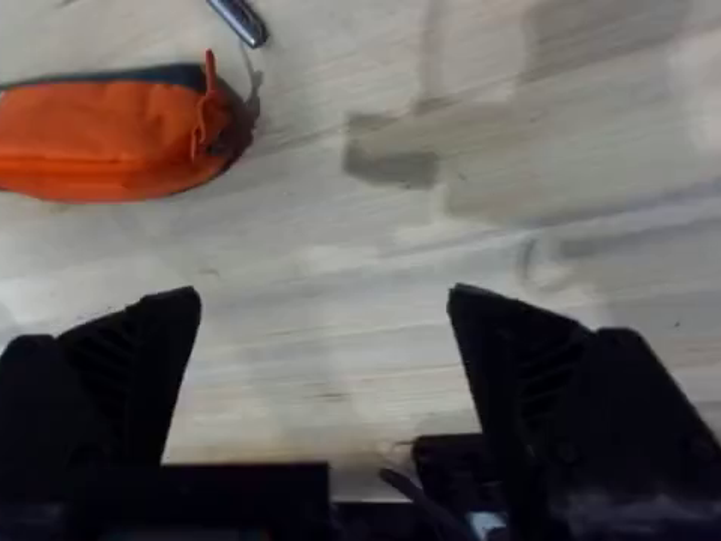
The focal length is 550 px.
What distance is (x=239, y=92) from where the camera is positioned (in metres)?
0.36

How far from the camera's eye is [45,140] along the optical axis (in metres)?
0.30

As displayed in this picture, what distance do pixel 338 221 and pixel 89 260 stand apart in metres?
0.22

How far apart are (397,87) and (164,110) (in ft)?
0.46

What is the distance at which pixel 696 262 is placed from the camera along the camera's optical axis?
0.34 metres

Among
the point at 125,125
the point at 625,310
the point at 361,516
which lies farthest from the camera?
the point at 361,516

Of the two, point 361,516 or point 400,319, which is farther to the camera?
point 361,516

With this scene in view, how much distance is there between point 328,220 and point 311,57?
0.350 feet

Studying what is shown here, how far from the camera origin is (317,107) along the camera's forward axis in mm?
348

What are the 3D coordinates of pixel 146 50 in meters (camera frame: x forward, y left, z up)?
(0.357, 0.144, 0.148)

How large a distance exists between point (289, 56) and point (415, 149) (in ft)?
0.32

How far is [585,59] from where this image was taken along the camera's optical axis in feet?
1.00

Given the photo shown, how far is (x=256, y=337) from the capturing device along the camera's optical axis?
1.443 ft

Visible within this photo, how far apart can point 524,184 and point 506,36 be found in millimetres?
86

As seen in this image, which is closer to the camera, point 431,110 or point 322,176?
point 431,110

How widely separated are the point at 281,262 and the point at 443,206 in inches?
4.95

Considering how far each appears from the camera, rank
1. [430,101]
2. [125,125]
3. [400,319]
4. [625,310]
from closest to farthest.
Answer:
[125,125]
[430,101]
[625,310]
[400,319]

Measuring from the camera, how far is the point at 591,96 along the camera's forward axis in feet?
1.03

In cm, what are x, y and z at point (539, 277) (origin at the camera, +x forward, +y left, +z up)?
(36.5, -11.5, -0.4)

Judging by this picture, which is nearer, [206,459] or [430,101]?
[430,101]

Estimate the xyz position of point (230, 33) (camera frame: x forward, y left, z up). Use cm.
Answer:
(34.1, 8.2, 15.0)

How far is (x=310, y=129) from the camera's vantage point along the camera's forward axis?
0.36m

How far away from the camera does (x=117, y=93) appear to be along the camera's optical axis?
32.7 cm
